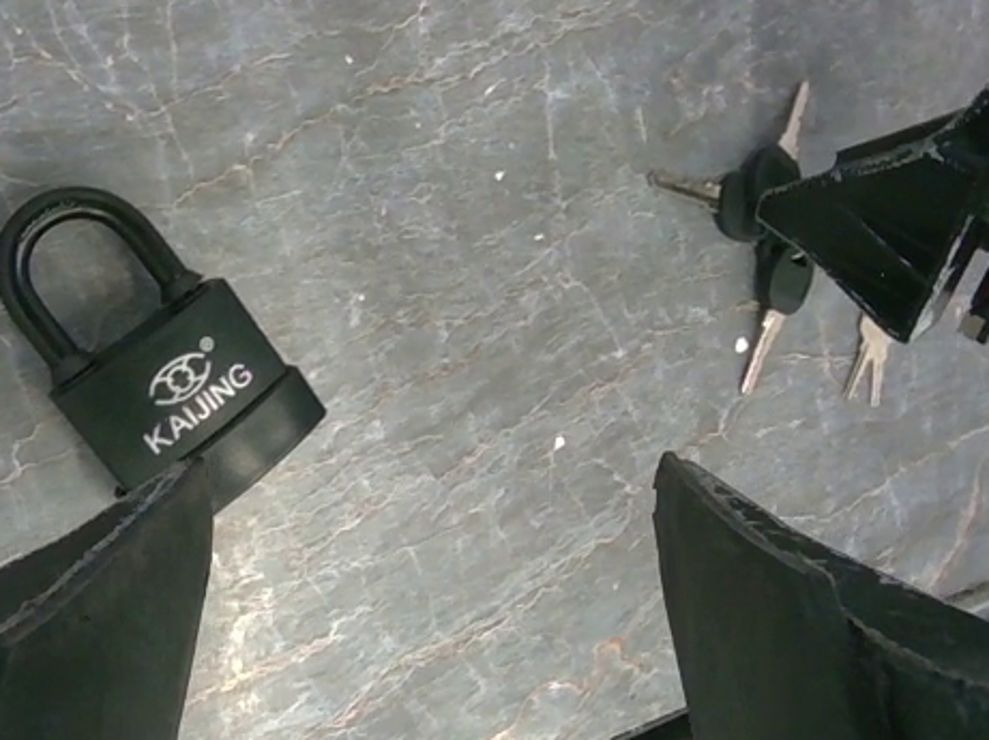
Question: Which way should someone move the thin silver key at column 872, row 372 so it appears centred left-to-right in the photo, with the camera unchanged? Return JSON.
Answer: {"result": "left"}

Question: Seen in the photo, is the black lock positioned left or right of the thin silver key? Return JSON.
Answer: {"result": "left"}

Question: The black lock is the target. Does the thin silver key need to go farther from the camera or closer to it to reach it? Answer with one word. Return JSON.
Answer: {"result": "closer"}

